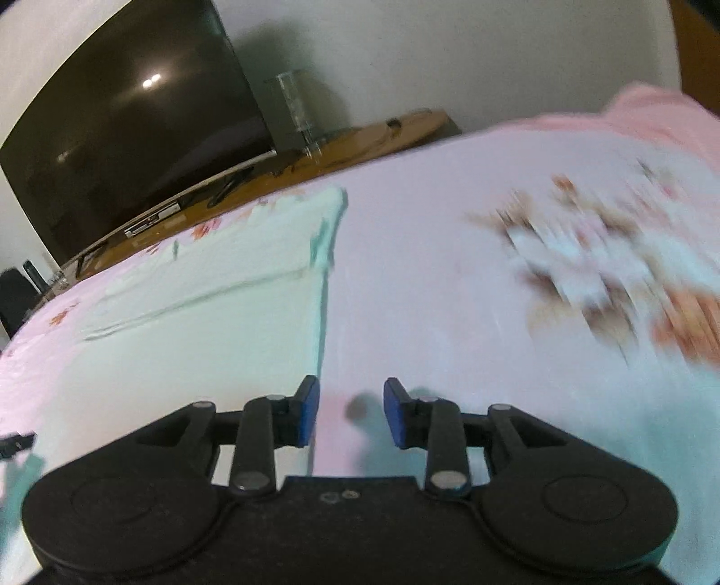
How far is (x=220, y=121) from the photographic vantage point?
77.4 centimetres

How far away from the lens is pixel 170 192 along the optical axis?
0.90m

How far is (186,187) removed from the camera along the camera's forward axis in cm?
89.5

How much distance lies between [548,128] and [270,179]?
2.338 ft

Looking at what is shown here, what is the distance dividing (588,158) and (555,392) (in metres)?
0.28

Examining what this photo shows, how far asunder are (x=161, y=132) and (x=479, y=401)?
1.05 meters

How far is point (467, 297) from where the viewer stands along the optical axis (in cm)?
18.4

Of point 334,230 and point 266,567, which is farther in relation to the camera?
point 334,230

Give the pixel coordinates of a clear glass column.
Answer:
(295,108)

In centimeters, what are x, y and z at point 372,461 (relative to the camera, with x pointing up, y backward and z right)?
(-6.7, -13.3, 0.8)

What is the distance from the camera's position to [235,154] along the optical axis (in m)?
0.84

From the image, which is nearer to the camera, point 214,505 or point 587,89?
point 214,505

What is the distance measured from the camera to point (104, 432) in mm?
198

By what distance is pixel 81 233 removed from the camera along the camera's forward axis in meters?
0.95

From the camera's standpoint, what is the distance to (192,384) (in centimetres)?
20.6

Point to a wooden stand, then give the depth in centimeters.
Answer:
[360, 140], 88.4 centimeters

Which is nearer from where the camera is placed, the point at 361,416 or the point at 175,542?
the point at 175,542

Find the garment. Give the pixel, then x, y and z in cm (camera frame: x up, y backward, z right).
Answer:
[203,324], at (-1.5, -25.5, -12.5)

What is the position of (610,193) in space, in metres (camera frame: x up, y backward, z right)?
(0.095, -0.205, 0.215)

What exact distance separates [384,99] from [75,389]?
111.0 cm
